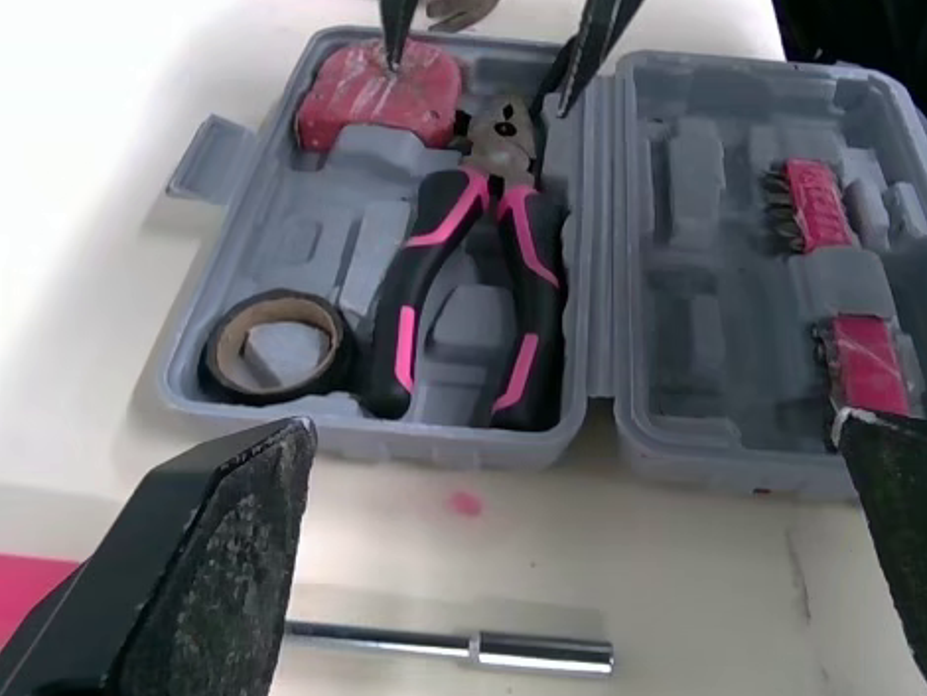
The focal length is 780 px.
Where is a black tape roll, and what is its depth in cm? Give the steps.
Position in the image: (279, 304)
Edges: (200, 363), (351, 330)
Size in pixels = √((351 − 200)² + (363 − 330)²) = 155 px
Physical size ≈ 4.3 cm
Depth = focal length × physical size / size in pixels = 780 × 4.3 / 155 = 21.6 cm
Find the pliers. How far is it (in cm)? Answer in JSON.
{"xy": [498, 166], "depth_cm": 27.5}
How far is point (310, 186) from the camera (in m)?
0.27
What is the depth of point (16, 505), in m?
0.20
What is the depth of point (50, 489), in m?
0.20
